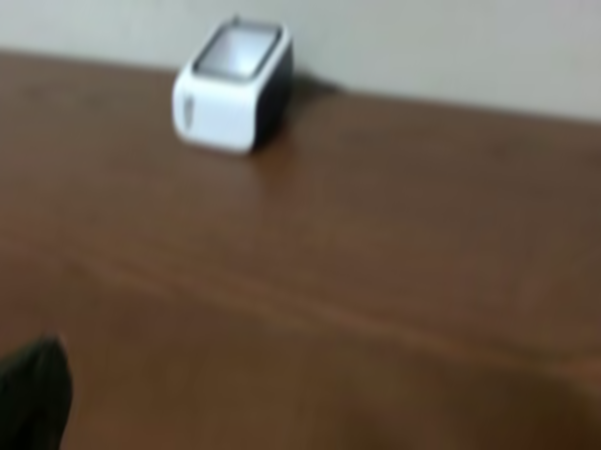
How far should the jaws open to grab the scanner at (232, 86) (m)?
I'd say 0.120 meters.
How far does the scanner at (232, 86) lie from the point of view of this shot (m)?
It's 0.505 meters away.
